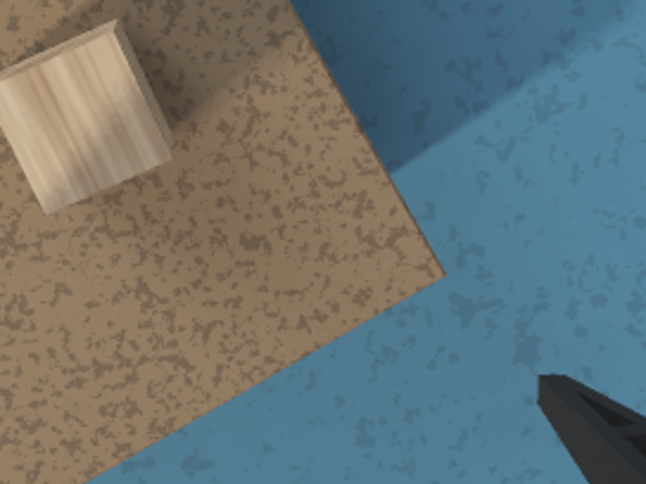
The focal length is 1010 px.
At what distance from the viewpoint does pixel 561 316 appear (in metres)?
0.320

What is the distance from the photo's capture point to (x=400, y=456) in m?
0.326

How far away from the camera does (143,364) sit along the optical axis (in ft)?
0.721

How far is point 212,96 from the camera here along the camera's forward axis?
20.4 centimetres

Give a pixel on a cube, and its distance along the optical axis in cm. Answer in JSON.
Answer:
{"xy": [81, 117], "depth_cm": 17.6}

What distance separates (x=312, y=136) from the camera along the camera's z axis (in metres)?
0.210
